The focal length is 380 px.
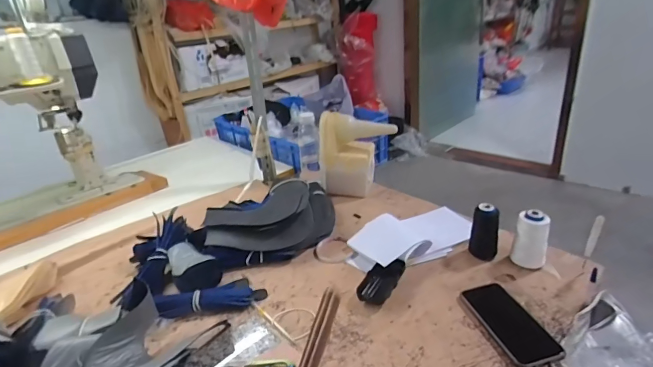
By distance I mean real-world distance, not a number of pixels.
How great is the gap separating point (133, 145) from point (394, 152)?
5.945 feet

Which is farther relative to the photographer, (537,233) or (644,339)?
(537,233)

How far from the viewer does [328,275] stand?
0.719 meters

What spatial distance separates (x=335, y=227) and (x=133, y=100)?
76.17 inches

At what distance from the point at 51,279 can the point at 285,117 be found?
1051 mm

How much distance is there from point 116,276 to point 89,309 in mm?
85

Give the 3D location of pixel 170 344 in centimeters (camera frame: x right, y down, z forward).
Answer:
(-24.5, 25.4, 60.1)

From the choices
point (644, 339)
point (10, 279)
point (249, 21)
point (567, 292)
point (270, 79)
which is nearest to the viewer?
point (644, 339)

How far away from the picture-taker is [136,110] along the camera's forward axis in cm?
231.2

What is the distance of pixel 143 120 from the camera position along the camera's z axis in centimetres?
235.2

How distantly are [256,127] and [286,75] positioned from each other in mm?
1983

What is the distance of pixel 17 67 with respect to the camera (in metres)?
0.843

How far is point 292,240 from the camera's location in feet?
2.522

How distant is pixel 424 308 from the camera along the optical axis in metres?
0.625

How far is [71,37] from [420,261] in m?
0.958

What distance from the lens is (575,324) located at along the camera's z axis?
1.898 feet

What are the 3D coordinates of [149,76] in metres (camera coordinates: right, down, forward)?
(-0.983, -0.596, 2.121)

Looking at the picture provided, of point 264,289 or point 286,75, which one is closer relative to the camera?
point 264,289

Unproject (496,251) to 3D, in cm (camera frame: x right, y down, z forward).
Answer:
(32.0, 12.7, 72.1)

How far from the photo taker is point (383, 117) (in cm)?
133.2

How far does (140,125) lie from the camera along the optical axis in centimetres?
235.6

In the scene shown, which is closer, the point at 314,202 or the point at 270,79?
the point at 314,202

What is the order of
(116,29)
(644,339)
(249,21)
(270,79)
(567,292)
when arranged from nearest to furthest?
(644,339) → (567,292) → (249,21) → (116,29) → (270,79)
